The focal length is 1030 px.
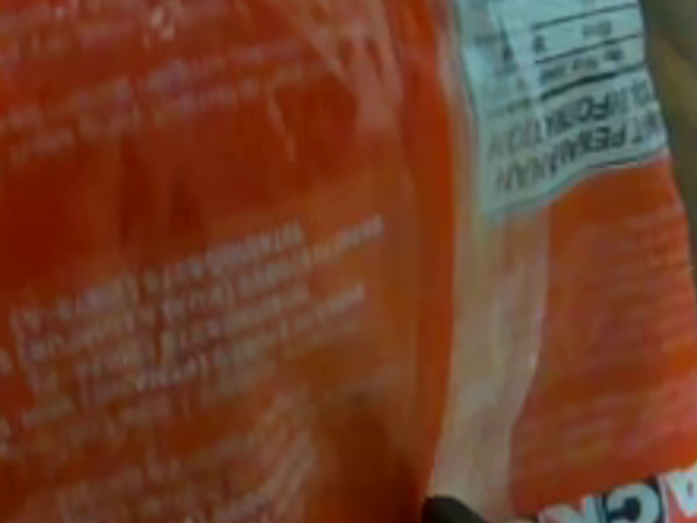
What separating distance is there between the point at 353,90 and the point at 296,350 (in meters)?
0.021

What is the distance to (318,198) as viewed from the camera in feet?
0.268

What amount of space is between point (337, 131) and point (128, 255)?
0.020 m

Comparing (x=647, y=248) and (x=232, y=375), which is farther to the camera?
(x=647, y=248)

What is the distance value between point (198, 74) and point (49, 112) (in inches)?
0.46

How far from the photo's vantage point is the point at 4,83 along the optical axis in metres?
0.067

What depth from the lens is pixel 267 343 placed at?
0.080 metres

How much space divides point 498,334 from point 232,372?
0.111 ft

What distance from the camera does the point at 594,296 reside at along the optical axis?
112 millimetres

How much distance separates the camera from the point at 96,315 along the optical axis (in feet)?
0.236

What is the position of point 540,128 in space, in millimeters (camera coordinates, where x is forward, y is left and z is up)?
(106, -18, 13)

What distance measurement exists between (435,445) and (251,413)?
0.075 ft

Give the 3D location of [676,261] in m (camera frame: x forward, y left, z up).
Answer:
(0.118, -0.034, 0.000)

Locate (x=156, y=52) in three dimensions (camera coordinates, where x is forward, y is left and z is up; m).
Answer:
(0.073, 0.014, 0.015)

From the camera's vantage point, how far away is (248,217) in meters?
0.078

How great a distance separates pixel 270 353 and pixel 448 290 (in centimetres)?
2.2

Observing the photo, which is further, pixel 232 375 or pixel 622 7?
pixel 622 7

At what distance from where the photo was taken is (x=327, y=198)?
0.271 ft

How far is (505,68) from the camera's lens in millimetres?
102

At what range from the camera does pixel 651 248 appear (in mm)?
116

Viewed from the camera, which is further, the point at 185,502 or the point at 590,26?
the point at 590,26
